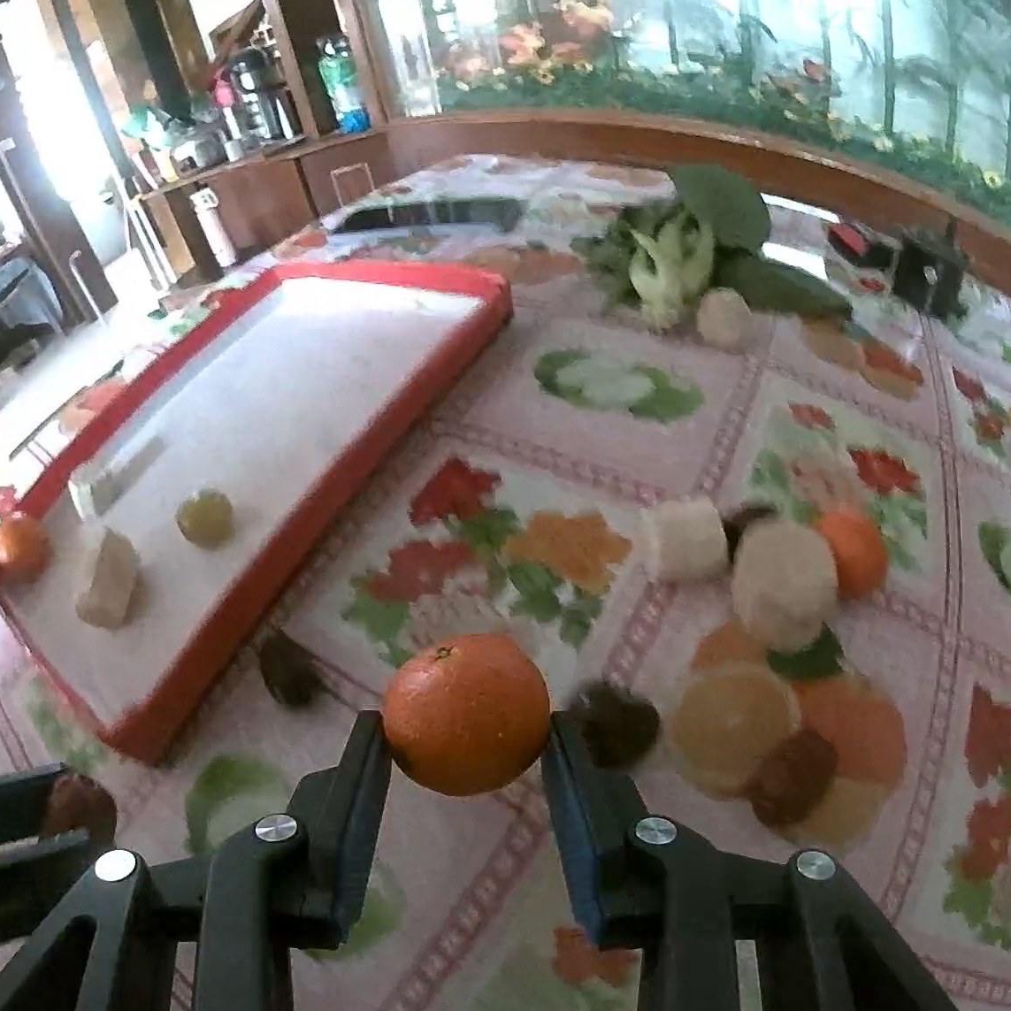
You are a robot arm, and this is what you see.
With y pointing up, when moving the mouse from the orange at pixel (465, 713) to the tangerine at pixel (859, 549), is the vertical offset negative or positive?
Answer: positive
Someone faces the lens and wants the tangerine at pixel (859, 549). Starting from the orange at pixel (465, 713), which way should they reach, their right or left?
Answer: left
With scissors working down from the picture's top, which of the orange at pixel (465, 713) or the dark phone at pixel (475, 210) do they reach first?
Answer: the dark phone
To shift a digital zoom from framing the tangerine at pixel (859, 549) to framing the dark phone, which horizontal direction must the view pan in the image, left or right?
Answer: left
Wiping the photo from its right edge toward its left edge, which gets reached sooner, the orange at pixel (465, 713) or the dark fruit at pixel (288, 673)?
Answer: the orange
If the photo were flipped upside down, which of the dark phone or the dark fruit at pixel (288, 673) would end up nearer the top edge?
Answer: the dark fruit
